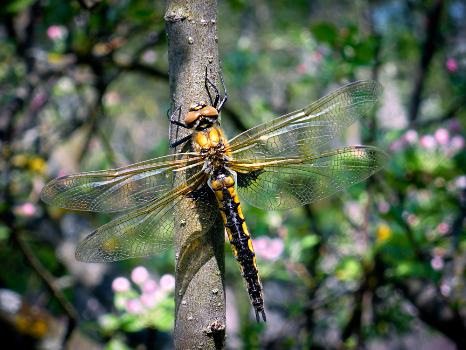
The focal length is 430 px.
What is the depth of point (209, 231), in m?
0.09
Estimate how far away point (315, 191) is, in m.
0.11
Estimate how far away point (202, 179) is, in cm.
9.7
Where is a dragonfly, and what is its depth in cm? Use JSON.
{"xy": [222, 179], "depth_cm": 10.0}
